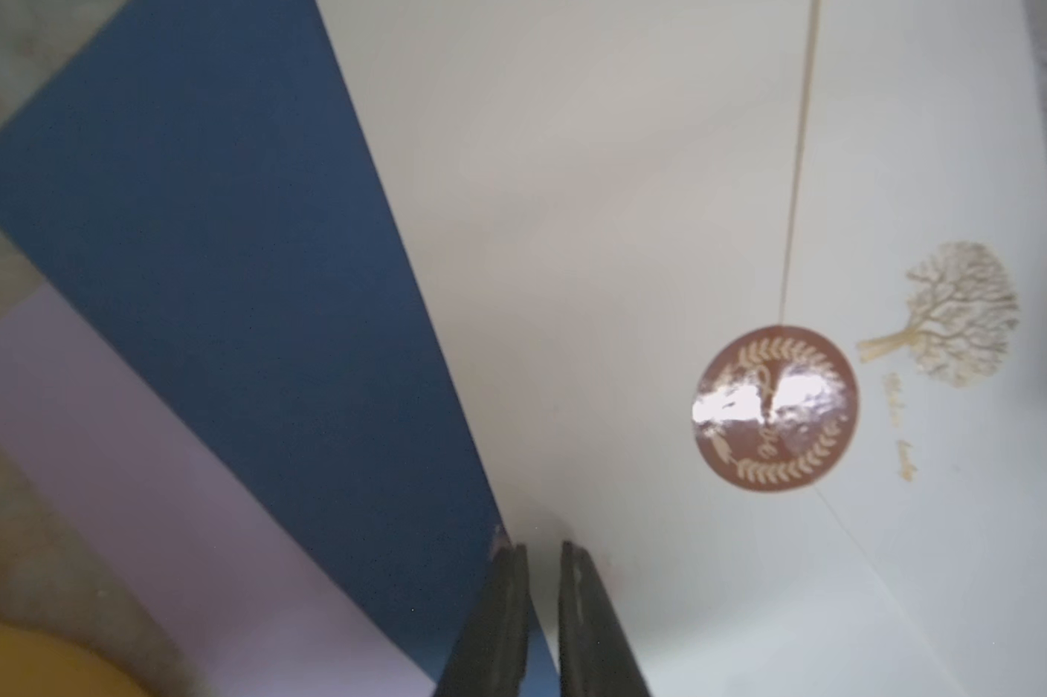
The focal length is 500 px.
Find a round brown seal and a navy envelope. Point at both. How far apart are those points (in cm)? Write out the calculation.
Round brown seal: at (775, 399), depth ≈ 9.6 cm
Navy envelope: at (175, 179), depth ≈ 8.6 cm
Difference across the image ≈ 11.5 cm
Depth difference = 9.6 − 8.6 = 1.0 cm
Total distance = √(difference across the image² + depth difference²) = √(11.5² + 1.0²) = 11.5 cm
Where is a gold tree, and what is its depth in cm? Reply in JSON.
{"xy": [964, 309], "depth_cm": 9.5}
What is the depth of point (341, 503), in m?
0.096
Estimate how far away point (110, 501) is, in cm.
9.5
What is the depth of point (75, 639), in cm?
9.9
